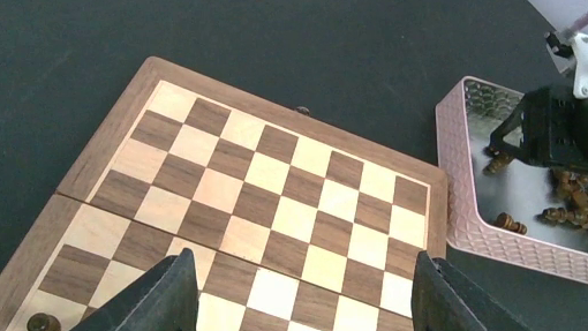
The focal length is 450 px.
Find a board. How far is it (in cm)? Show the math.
Pixel: (283, 202)
Opposite edges: (35, 226), (444, 232)
Apparent span = √((444 − 35)² + (232 − 226)²) = 409 px
True span ≈ 30.3 cm
Depth = focal length × true span / apparent span = 450 × 30.3 / 409 = 33.3 cm
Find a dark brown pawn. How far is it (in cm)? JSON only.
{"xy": [44, 326], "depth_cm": 24.5}
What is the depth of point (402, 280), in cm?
34.0
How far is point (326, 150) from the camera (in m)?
0.389
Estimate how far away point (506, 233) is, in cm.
36.6
